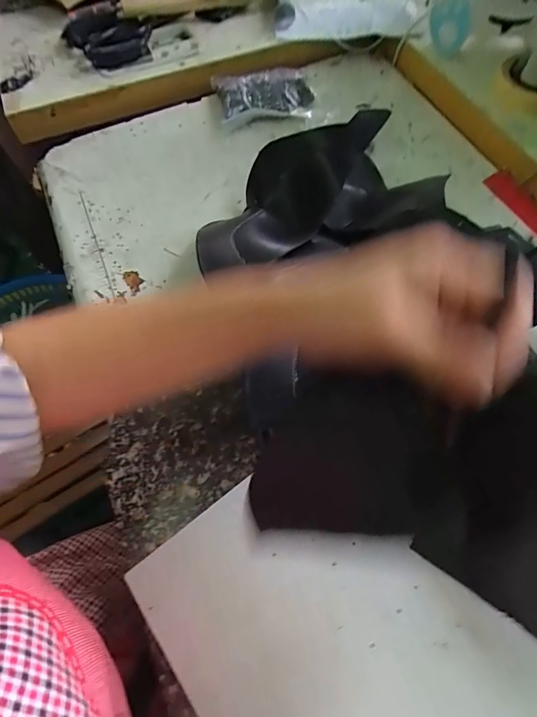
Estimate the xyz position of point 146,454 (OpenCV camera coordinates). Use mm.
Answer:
(-102, 80, 340)

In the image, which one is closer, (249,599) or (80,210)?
(249,599)

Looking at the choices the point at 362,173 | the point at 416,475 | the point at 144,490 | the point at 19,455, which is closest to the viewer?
the point at 416,475

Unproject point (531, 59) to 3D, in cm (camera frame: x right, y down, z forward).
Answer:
(30.7, -34.9, 47.5)

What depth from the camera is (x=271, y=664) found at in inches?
10.12

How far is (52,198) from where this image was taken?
1.657 ft

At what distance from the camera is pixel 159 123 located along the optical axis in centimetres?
54.5

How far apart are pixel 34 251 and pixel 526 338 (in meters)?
1.479

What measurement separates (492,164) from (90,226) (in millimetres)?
476

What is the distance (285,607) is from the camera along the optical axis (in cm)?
26.8

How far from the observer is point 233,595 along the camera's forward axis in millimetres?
271

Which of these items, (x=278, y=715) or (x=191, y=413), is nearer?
(x=278, y=715)

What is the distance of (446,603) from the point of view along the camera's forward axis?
0.856ft

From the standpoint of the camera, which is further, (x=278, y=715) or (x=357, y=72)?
(x=357, y=72)

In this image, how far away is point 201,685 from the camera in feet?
0.826

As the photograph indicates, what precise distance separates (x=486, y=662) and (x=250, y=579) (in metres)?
0.152

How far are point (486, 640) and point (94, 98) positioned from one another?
27.91 inches

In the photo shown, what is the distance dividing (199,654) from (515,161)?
1.822 feet

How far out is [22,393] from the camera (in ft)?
0.739

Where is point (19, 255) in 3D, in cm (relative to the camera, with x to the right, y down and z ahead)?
(-83.2, -34.4, 135.9)

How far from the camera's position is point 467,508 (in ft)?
0.691

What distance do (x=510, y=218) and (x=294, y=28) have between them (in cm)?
37.6

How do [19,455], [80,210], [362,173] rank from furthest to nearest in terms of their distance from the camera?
[80,210], [362,173], [19,455]
